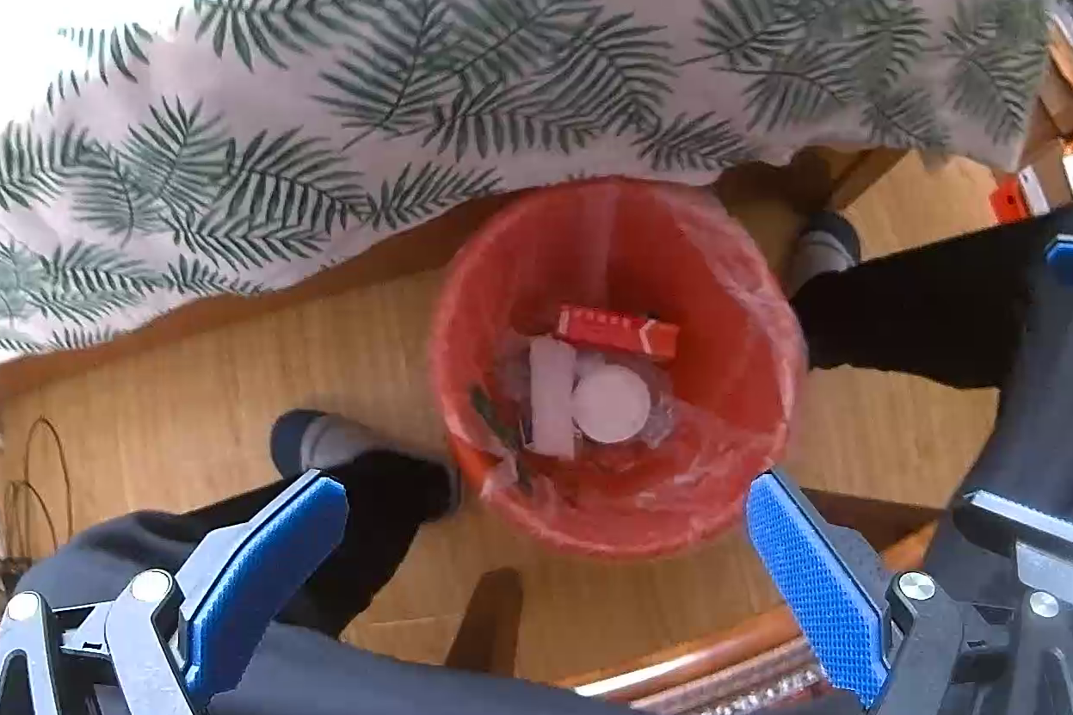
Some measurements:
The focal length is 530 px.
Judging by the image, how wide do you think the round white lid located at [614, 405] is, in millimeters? 92
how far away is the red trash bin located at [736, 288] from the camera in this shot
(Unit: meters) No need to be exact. 0.42
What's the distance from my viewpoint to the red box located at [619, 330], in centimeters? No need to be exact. 60
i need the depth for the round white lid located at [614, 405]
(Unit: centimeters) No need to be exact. 60
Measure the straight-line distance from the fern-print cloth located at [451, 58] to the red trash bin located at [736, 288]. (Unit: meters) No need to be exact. 0.29
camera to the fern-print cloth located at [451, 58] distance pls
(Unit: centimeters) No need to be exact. 25
